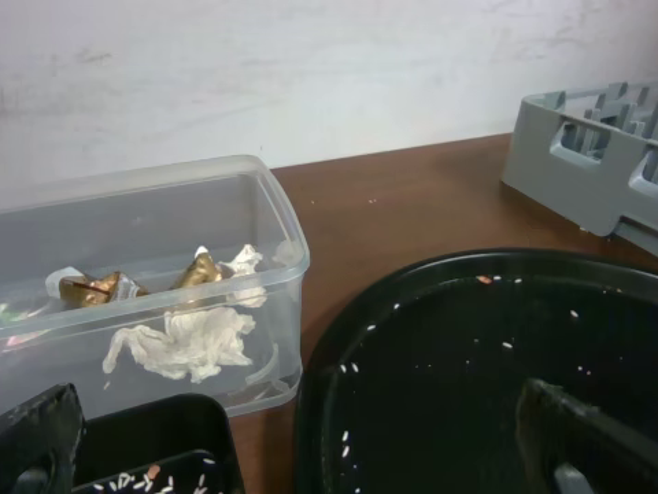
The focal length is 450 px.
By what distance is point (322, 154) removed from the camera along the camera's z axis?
25.48 inches

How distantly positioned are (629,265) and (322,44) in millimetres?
422

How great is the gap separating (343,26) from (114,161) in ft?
1.117

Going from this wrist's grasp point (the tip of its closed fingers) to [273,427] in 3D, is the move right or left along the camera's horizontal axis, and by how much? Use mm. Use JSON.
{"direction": "left", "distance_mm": 29}

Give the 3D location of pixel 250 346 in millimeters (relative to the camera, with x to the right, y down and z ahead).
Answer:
(-49, 61, 272)

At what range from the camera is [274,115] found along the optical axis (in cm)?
59.7

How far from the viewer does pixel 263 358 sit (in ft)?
0.930

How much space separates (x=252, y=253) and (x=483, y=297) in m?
0.197

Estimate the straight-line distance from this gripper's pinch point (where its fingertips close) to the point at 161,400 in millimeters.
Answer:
180

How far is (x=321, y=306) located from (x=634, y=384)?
8.92 inches

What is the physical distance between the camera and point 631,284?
383 millimetres

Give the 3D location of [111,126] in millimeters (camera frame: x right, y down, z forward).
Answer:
(-271, -149, 537)

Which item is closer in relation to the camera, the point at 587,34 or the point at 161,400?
the point at 161,400

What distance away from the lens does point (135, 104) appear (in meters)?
0.533

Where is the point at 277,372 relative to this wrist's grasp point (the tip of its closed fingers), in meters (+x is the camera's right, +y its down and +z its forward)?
(-0.028, 0.050, 0.201)

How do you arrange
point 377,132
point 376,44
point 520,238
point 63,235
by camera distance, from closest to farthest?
point 63,235 → point 520,238 → point 376,44 → point 377,132

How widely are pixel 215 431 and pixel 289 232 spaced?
12.5cm

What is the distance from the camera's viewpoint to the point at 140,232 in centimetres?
38.8

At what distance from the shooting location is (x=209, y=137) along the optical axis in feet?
1.913

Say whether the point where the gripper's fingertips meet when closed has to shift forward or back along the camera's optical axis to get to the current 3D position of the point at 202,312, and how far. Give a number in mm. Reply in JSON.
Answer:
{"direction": "forward", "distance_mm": 147}

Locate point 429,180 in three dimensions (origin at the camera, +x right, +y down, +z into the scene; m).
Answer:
(0.130, -0.087, 0.589)

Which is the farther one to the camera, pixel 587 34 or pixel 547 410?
pixel 587 34

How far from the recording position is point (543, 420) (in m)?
0.088

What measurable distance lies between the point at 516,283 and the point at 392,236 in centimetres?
13.2

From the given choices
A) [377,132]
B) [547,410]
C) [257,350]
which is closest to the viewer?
[547,410]

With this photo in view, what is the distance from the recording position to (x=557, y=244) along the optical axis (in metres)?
0.459

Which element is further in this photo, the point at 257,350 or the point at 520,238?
the point at 520,238
